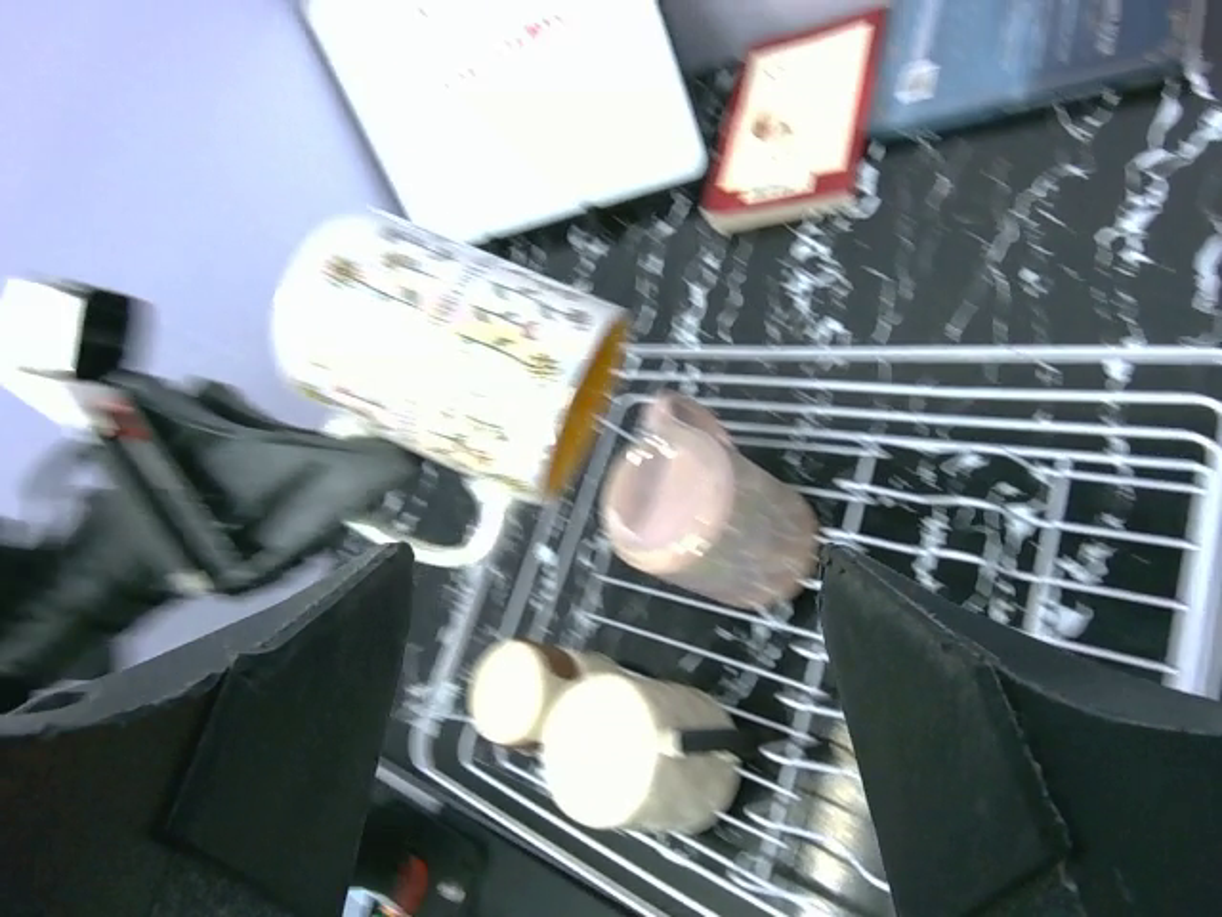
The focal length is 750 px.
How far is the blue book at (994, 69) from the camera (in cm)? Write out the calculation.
Physical size ≈ 20.4 cm
Edges: (881, 69), (1179, 69)
Size in pixels = 1179 - 881 = 298 px
Distance = focal length × physical size / size in pixels = 750 × 20.4 / 298 = 51.3 cm
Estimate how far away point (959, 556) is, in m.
0.44
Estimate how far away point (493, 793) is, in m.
0.58
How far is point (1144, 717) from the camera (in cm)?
6.5
